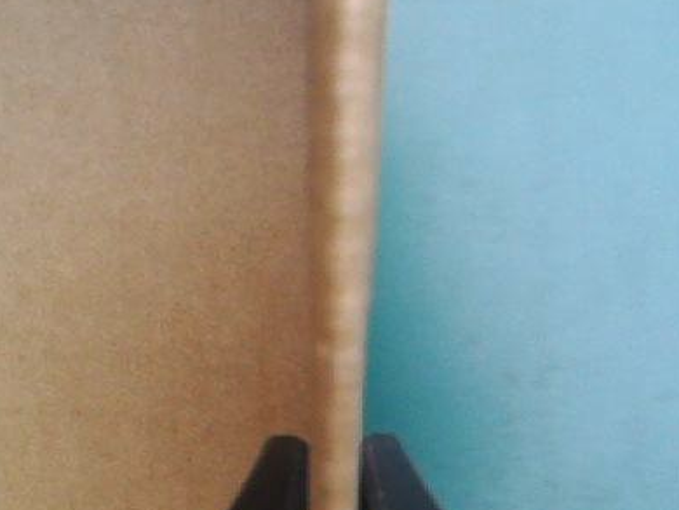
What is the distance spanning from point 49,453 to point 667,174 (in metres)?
0.210

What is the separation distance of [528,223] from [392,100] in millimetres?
62

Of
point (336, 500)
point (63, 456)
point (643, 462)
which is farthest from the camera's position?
point (643, 462)

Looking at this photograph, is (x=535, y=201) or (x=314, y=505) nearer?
(x=314, y=505)

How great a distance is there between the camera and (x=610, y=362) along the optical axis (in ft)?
0.933

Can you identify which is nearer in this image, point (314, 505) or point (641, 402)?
point (314, 505)

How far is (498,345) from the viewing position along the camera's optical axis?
287 millimetres

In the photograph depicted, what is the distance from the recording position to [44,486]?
0.190m

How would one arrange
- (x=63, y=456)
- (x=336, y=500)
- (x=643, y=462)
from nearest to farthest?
1. (x=336, y=500)
2. (x=63, y=456)
3. (x=643, y=462)

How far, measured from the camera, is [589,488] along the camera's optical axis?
28.2 cm

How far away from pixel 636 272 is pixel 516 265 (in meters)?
0.039

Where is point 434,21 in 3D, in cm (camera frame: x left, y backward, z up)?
(-3.2, -29.4, 7.9)

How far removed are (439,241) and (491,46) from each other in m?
0.068

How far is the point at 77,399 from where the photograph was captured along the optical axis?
0.607ft

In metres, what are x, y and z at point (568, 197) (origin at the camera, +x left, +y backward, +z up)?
(-0.076, -0.288, 0.019)

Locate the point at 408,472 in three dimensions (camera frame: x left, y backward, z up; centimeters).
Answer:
(-0.9, -10.6, -2.7)

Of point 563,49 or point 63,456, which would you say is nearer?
point 63,456

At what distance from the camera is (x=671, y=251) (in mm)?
286

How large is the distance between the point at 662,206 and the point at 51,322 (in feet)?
0.655

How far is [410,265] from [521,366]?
1.96 inches

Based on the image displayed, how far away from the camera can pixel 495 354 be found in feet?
0.940

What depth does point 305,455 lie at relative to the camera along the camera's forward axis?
11.1cm

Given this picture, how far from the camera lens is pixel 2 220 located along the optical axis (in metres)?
0.177
